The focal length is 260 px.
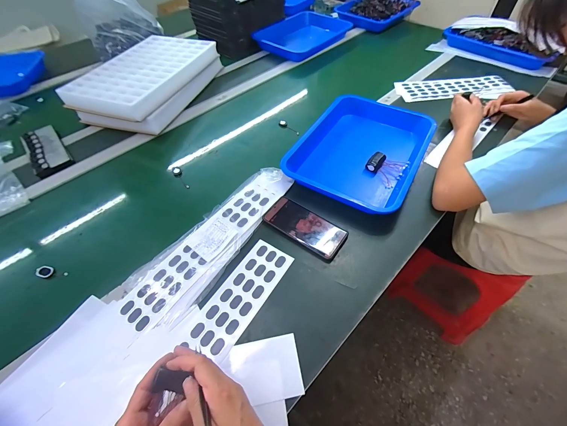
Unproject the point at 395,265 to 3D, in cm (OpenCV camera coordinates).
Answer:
(20.0, 9.3, 47.1)

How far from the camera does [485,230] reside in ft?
2.160

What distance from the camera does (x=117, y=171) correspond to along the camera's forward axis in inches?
27.12

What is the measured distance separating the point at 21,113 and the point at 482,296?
149.0 cm

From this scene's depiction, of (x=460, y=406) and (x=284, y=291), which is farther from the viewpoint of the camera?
(x=460, y=406)

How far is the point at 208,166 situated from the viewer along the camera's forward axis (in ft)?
2.109

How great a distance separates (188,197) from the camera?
60.6 cm

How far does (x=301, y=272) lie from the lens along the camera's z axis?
1.546 ft

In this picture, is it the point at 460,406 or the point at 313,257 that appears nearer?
the point at 313,257

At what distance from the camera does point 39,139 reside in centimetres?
66.6

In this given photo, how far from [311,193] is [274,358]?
0.337 meters

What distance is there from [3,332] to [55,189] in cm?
29.7

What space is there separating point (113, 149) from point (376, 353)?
109.9 centimetres

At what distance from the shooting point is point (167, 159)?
77.3 cm

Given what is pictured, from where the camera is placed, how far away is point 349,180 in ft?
1.966

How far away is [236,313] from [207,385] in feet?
0.473

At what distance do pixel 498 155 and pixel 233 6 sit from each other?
938 mm

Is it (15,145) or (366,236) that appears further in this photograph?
(15,145)

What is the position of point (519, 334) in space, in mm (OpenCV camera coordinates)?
(921, 474, 1028)

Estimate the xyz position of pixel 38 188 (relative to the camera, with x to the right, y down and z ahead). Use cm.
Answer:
(-54.7, -5.5, 58.8)

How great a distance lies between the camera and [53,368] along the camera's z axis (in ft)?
1.261

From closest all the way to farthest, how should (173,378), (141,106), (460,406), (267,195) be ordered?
(173,378) < (267,195) < (141,106) < (460,406)

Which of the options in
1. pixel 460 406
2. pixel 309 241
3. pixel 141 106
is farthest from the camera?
pixel 460 406
